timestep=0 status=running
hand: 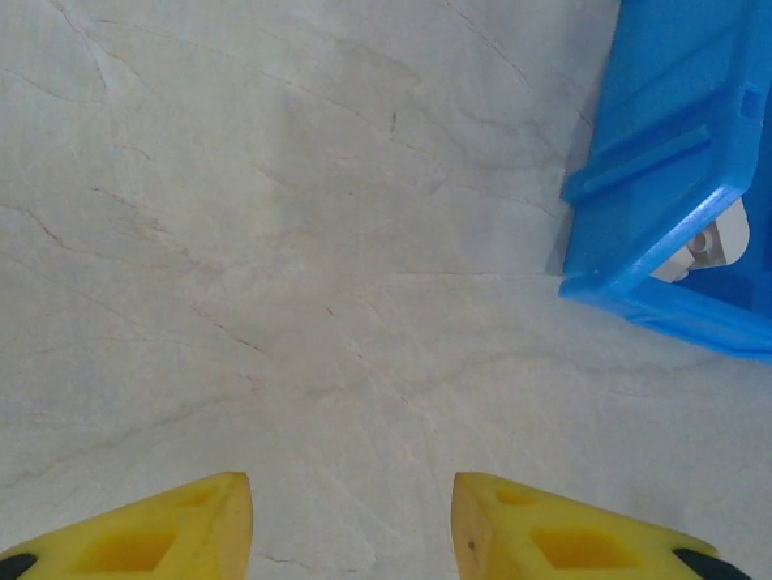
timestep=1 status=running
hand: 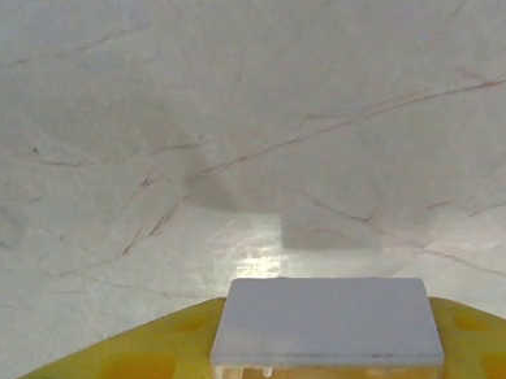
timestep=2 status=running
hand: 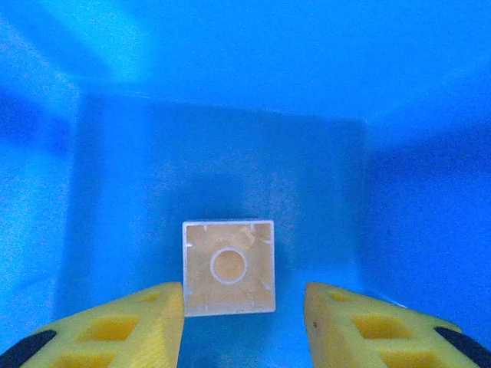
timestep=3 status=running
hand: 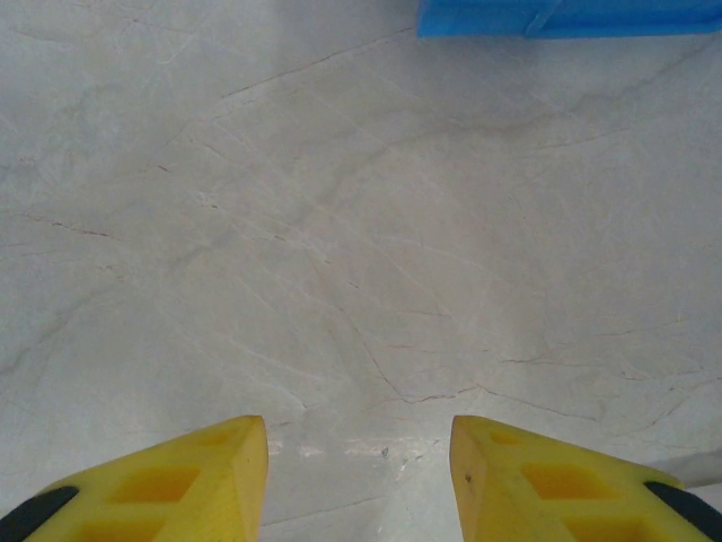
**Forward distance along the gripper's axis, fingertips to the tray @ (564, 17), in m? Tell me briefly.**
0.10 m along the approach axis.

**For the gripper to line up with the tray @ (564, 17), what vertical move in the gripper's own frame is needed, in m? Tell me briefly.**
Approximately 0.08 m up.

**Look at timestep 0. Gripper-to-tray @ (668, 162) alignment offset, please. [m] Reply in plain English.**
Needs 0.13 m to the right and 0.03 m up to point at the tray @ (668, 162).

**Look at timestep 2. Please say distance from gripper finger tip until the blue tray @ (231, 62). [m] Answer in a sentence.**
That's about 0.08 m.

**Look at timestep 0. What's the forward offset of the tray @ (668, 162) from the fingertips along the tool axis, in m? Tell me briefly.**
Roughly 0.15 m.

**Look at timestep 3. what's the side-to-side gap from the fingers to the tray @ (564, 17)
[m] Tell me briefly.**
0.07 m to the right.

